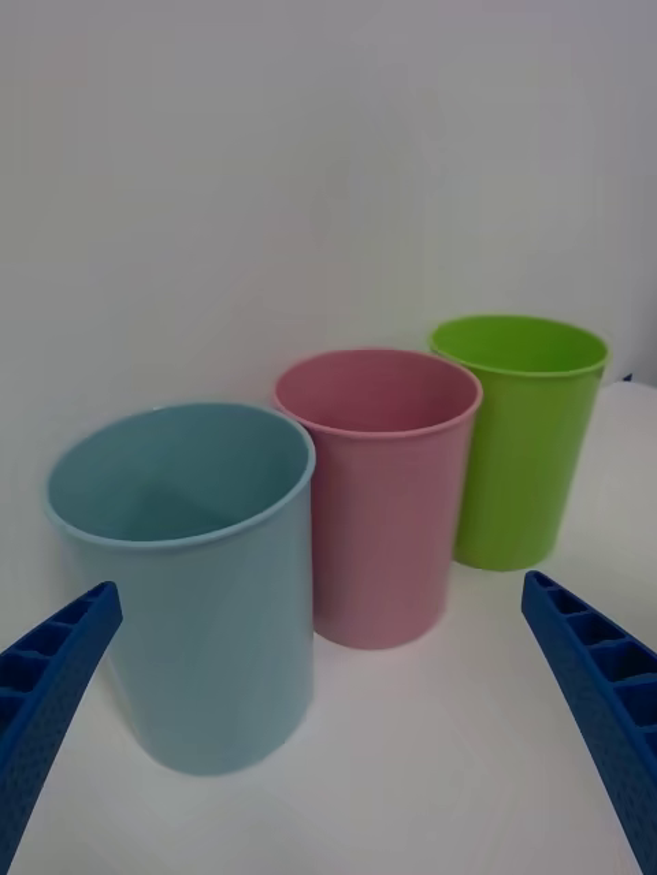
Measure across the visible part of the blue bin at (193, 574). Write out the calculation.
Physical span ≈ 26.2 cm
Edge pixels: (177, 770), (181, 405)
Span in pixels = √((181 - 177)² + (770 - 405)²) = 365 px
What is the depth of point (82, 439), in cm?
35.8
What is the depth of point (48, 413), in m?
0.418
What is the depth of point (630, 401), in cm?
87.4
